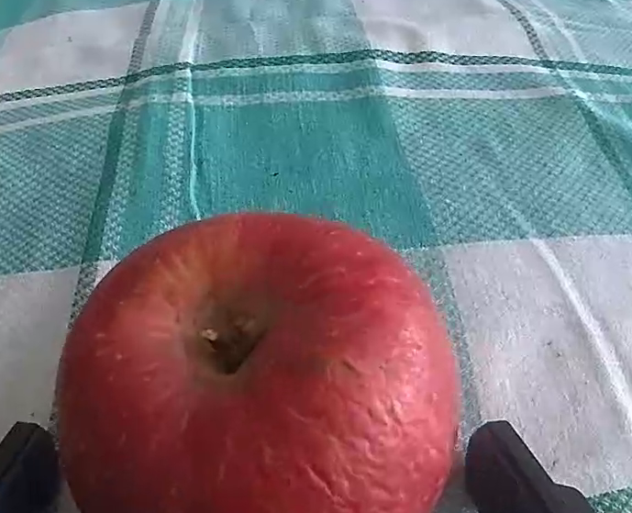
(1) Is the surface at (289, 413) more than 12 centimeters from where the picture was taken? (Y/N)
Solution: N
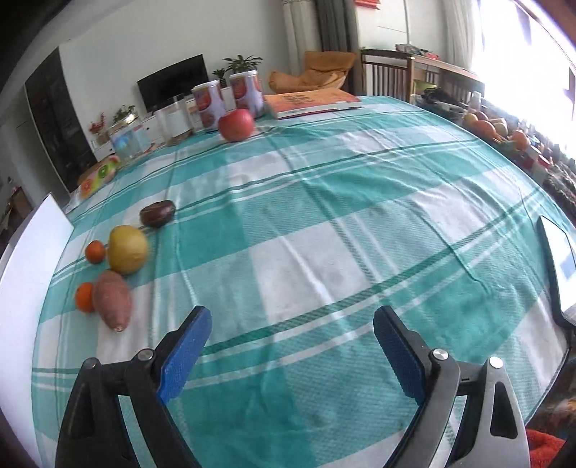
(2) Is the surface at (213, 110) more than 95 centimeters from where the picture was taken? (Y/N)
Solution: N
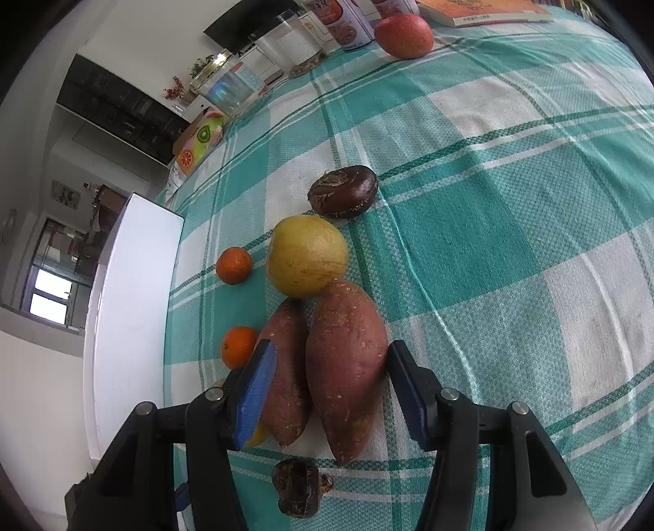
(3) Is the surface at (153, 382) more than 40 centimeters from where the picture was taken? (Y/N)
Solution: N
